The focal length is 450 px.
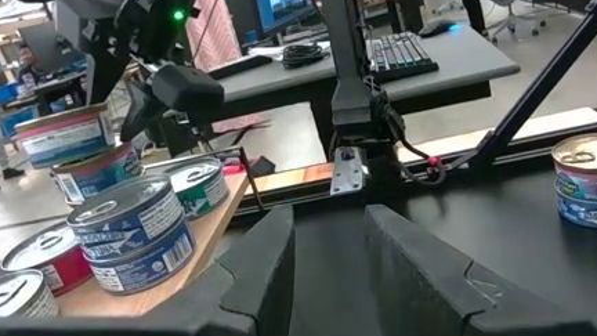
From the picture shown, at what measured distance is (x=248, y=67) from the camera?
122.0 cm

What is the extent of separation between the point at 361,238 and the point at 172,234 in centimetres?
31.2

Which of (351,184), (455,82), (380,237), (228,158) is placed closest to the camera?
(380,237)

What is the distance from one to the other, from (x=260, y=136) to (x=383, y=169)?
2945 mm

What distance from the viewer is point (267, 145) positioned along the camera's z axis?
3306 mm

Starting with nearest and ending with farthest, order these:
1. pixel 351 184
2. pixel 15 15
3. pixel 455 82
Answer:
1. pixel 351 184
2. pixel 455 82
3. pixel 15 15

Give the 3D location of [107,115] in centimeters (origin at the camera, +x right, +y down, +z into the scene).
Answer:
(-18.7, -5.1, 43.0)

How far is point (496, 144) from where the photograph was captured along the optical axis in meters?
0.629

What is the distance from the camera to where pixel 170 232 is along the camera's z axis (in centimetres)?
34.0

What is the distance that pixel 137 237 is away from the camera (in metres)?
0.324

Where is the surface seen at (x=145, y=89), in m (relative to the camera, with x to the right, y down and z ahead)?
(-0.135, -0.070, 0.389)

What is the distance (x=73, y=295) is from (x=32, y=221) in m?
3.622

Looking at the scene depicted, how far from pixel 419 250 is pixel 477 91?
91.4 centimetres

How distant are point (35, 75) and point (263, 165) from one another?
2.902 m

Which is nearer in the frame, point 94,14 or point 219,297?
point 219,297

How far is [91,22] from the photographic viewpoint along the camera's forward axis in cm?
33.3

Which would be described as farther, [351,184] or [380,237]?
[351,184]

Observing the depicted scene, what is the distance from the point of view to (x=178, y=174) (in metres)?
0.470

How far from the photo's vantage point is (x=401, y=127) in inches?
26.59

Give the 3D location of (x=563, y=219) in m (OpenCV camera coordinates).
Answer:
(0.299, 0.057, 0.511)

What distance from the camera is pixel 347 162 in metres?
0.771

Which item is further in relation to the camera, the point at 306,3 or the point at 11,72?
the point at 11,72

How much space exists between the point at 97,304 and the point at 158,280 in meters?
0.052
